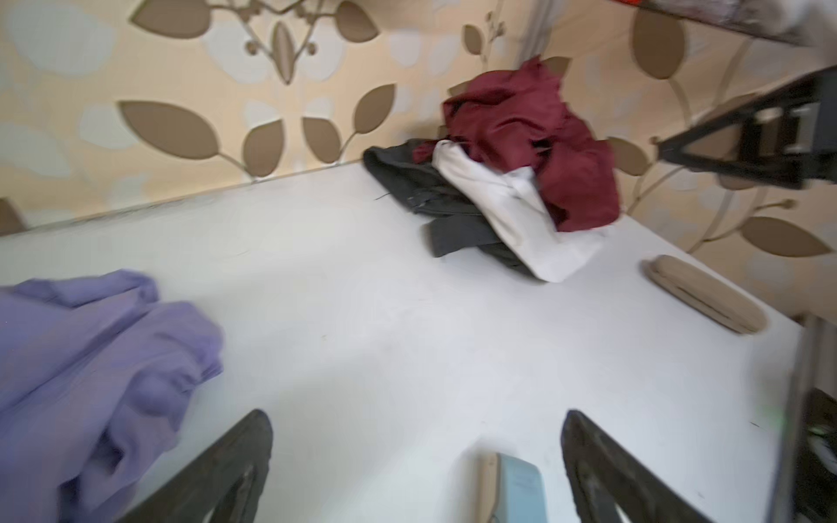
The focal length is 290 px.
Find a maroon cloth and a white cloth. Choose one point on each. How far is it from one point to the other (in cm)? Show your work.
Maroon cloth: pixel (512, 124), depth ≈ 43.1 cm
White cloth: pixel (553, 253), depth ≈ 40.9 cm
Gap across the image ≈ 18.6 cm
Depth gap = 43.1 - 40.9 = 2.2 cm
Distance = √(gap across the image² + depth gap²) = √(18.6² + 2.2²) = 18.7 cm
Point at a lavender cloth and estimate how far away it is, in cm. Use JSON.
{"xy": [109, 356], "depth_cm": 21.5}
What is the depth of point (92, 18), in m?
0.32
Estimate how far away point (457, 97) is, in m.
0.51
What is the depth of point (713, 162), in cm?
23.0
